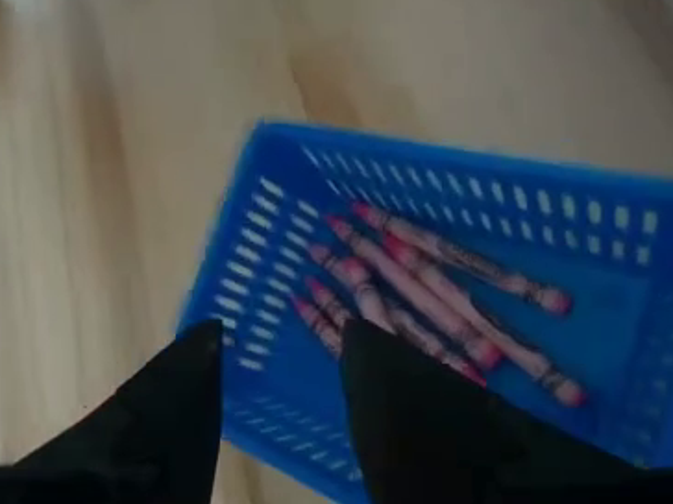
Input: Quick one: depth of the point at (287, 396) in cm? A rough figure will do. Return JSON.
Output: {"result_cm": 25}
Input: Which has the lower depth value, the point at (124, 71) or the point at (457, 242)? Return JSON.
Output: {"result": "point at (457, 242)"}
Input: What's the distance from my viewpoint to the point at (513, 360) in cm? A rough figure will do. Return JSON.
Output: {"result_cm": 22}
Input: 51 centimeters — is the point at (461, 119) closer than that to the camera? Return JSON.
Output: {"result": true}
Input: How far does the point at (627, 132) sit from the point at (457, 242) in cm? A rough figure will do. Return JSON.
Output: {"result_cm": 7}
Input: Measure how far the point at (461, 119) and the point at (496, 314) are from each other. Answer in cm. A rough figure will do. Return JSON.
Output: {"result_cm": 8}
